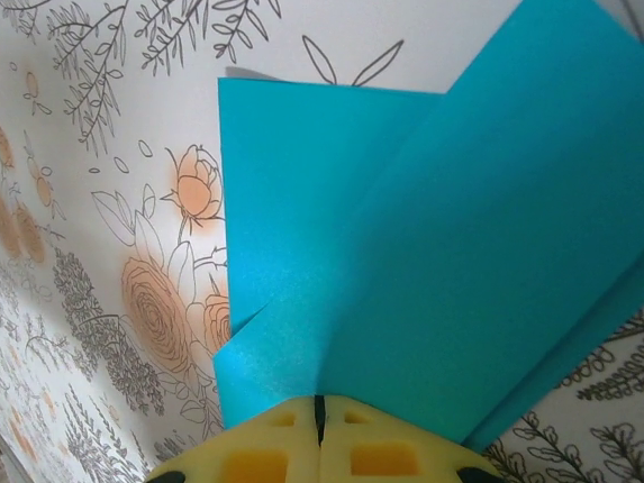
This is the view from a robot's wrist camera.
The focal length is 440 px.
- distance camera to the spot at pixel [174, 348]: 13.5 cm
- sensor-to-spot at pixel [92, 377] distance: 20.1 cm
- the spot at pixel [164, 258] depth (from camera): 12.1 cm
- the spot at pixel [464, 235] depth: 6.2 cm
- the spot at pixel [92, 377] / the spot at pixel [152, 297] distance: 9.9 cm
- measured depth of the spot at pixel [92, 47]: 11.3 cm
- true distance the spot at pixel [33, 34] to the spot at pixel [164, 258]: 8.4 cm
